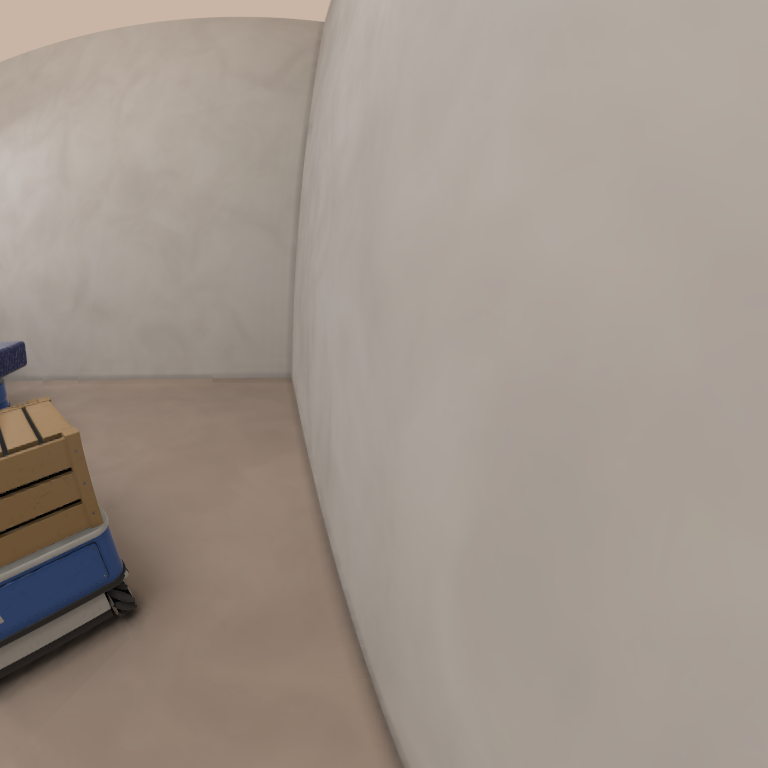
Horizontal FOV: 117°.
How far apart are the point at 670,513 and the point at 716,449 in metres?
0.033

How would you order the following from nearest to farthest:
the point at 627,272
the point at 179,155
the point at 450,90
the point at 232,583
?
the point at 627,272 < the point at 450,90 < the point at 232,583 < the point at 179,155

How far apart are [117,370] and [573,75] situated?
9.220ft

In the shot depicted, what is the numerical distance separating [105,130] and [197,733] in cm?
307.0

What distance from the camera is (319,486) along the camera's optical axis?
1152 millimetres

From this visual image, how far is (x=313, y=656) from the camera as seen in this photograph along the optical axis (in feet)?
2.006

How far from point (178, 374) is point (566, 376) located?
2602 millimetres

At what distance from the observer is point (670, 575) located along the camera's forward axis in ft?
0.344

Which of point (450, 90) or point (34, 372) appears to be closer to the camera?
point (450, 90)

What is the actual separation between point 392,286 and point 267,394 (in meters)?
1.871

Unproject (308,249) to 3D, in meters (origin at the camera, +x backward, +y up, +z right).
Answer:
(-1.496, 0.567, -0.318)

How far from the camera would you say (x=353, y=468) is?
2.148 feet

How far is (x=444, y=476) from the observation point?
309 mm

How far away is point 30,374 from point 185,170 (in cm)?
188.0

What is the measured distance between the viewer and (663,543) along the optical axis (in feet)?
0.365

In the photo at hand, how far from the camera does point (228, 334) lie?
7.665ft

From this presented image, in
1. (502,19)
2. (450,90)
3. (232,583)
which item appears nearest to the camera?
(502,19)

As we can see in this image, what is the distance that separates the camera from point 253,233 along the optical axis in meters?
2.195

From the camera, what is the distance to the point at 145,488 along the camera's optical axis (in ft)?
3.557

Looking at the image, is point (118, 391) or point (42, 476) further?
point (118, 391)

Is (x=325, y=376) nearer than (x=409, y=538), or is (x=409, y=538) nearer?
(x=409, y=538)

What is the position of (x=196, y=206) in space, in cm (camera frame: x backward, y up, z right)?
(-202.9, 114.3, -120.8)

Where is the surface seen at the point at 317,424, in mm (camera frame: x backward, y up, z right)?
(-1153, -126, -207)
